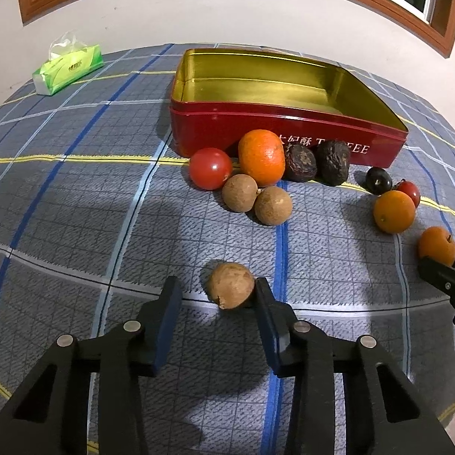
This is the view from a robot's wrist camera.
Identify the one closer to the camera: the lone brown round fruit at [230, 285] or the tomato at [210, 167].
lone brown round fruit

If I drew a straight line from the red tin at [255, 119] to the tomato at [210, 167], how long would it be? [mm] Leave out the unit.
52

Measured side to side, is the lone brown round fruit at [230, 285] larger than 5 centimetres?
No.

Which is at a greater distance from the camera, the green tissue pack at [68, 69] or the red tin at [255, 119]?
green tissue pack

